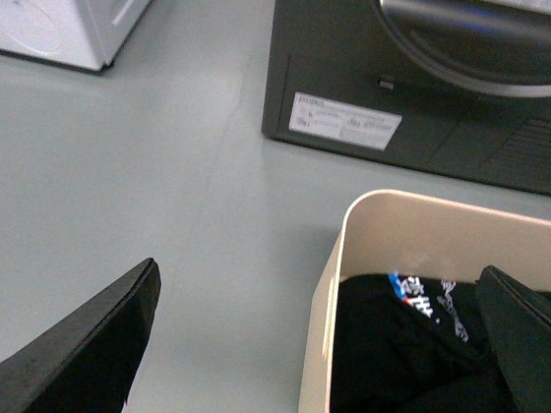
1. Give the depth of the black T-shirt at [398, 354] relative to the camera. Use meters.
Somewhere near 0.494 m.
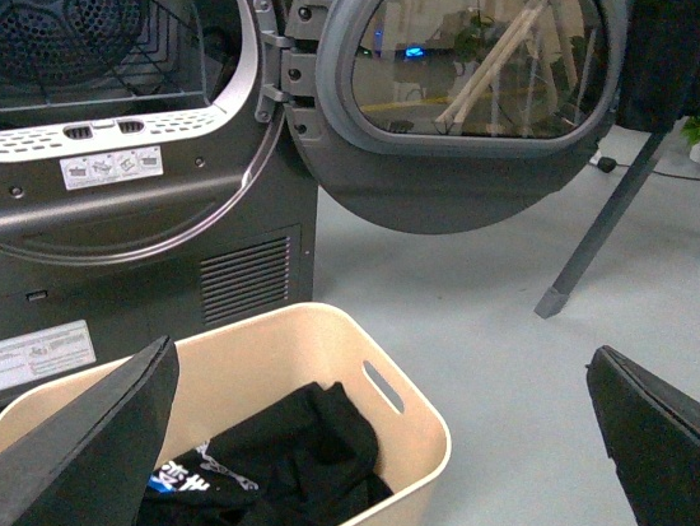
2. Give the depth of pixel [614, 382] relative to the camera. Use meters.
Somewhere near 0.093 m.
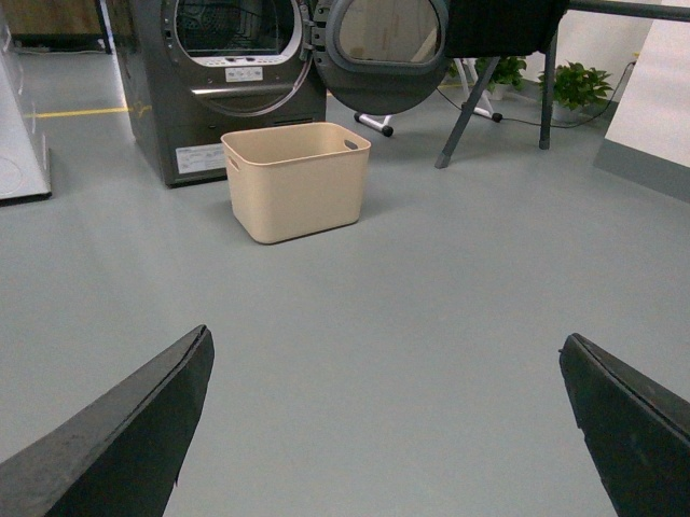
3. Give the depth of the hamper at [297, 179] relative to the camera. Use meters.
Somewhere near 1.118 m.
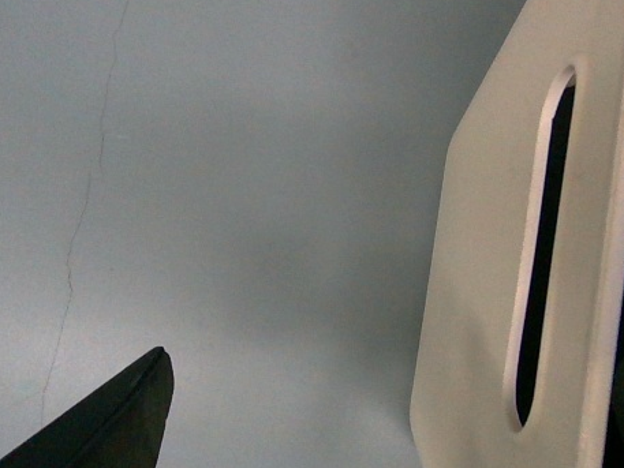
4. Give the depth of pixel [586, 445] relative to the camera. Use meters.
Somewhere near 0.082 m.
